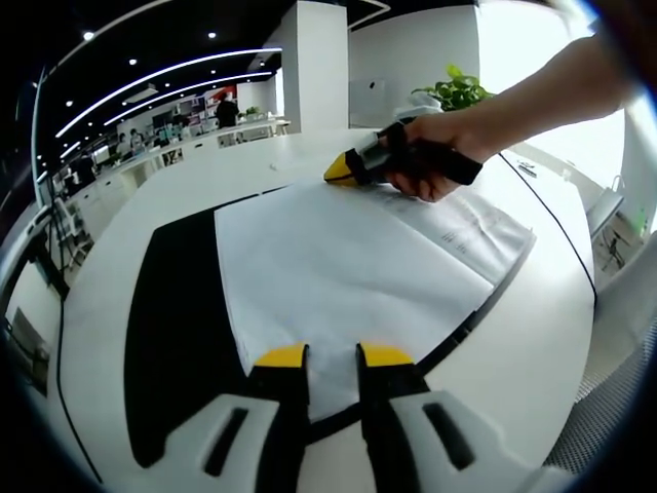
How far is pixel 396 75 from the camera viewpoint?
2.254m

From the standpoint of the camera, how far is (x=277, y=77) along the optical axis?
16.145 ft

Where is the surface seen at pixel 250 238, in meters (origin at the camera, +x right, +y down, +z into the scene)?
(-0.086, -0.008, 0.220)

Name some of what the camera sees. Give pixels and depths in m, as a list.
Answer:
- blank page [340, 267]: 0.176 m

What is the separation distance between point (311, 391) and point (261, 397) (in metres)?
0.047

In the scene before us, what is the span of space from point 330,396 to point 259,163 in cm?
52.1

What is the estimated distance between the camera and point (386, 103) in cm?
262.0

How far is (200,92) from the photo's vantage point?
4.228 m

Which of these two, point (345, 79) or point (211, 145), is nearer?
point (211, 145)

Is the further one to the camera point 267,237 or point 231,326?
point 267,237

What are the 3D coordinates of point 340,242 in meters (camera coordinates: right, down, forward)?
(0.008, -0.003, 0.202)

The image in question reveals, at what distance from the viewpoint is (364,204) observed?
256mm

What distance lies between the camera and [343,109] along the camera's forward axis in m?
2.613

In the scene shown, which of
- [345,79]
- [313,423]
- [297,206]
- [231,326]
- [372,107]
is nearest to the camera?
[313,423]

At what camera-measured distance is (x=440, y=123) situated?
0.184m

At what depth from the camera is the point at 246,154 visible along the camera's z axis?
610mm

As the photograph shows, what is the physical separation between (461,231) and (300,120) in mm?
2783

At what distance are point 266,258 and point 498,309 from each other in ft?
0.692
